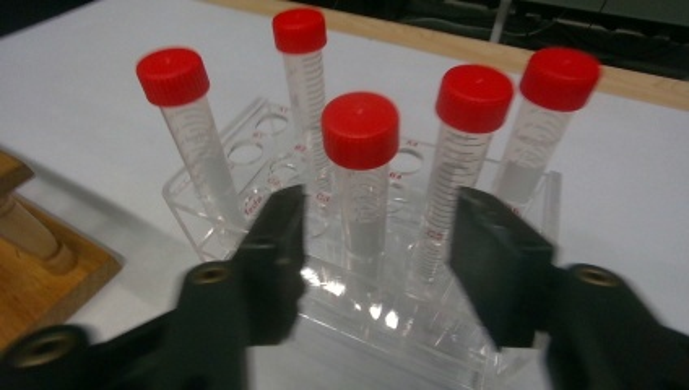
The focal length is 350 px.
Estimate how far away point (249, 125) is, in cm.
18.1
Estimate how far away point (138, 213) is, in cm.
23.7
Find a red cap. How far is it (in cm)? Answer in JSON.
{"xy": [359, 114], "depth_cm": 9.1}
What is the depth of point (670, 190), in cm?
23.7
